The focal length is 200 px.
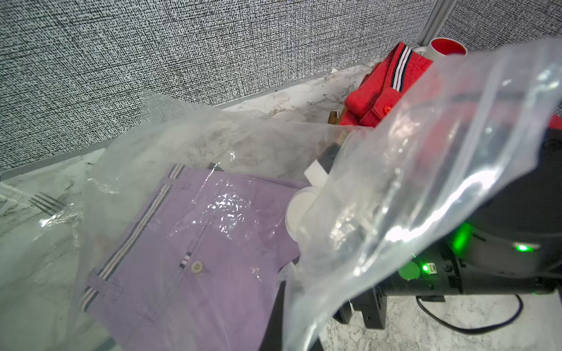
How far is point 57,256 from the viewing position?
299 mm

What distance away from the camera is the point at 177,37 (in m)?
0.373

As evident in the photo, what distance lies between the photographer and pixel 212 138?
0.411m

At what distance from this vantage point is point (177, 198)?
0.294 metres

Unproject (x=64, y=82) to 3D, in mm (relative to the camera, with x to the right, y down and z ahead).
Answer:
(-388, -157, 341)

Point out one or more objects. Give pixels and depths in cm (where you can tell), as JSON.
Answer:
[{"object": "lilac trousers", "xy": [188, 258], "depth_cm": 24.6}, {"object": "fork", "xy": [45, 202]}, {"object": "white valve disc", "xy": [299, 210]}]

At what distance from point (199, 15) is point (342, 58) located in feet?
1.308

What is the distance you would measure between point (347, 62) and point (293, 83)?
0.200m

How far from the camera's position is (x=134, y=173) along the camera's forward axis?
1.207 feet

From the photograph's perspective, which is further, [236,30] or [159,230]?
[236,30]

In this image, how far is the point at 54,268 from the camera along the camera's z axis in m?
0.291

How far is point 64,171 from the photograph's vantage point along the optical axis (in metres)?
0.369

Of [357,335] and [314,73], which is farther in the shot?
[314,73]

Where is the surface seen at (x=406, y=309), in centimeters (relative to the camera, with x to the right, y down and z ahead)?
(17.8, 18.2, 28.8)

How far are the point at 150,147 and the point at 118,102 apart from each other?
11.0 centimetres

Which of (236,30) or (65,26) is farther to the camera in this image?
(236,30)

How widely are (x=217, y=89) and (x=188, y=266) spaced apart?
385 millimetres

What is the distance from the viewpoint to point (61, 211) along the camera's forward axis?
332 mm
